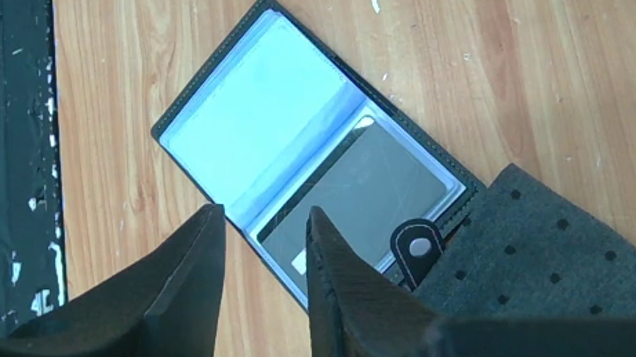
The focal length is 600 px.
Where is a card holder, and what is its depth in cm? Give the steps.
Pixel: (279, 131)
Edge pixels: (246, 238), (377, 91)
Apparent size = √((377 - 246)² + (238 - 91)²) = 197 px
Actual size ≈ 10.1 cm
Depth = focal length × actual size / apparent size = 600 × 10.1 / 197 = 30.8 cm
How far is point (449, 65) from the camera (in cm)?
28.6
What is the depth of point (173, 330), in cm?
8.5
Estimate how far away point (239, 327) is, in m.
0.312
